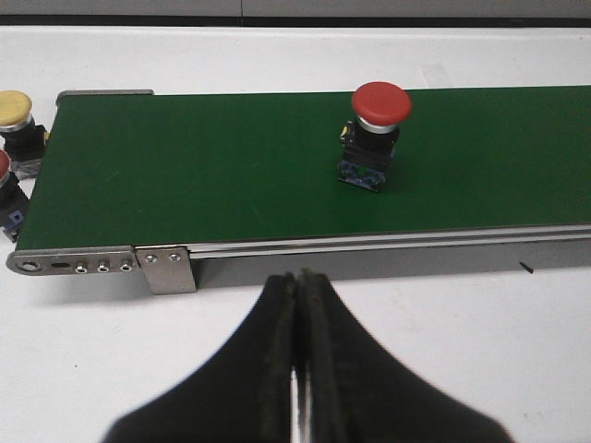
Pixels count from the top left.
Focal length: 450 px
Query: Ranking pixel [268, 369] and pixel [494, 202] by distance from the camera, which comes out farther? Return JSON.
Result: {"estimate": "pixel [494, 202]"}
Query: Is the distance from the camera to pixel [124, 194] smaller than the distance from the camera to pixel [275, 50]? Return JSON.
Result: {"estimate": true}
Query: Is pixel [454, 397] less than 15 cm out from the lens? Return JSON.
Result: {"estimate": false}
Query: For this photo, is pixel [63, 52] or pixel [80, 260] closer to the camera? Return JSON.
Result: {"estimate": "pixel [80, 260]"}
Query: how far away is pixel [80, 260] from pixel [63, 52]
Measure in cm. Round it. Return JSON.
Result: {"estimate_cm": 32}
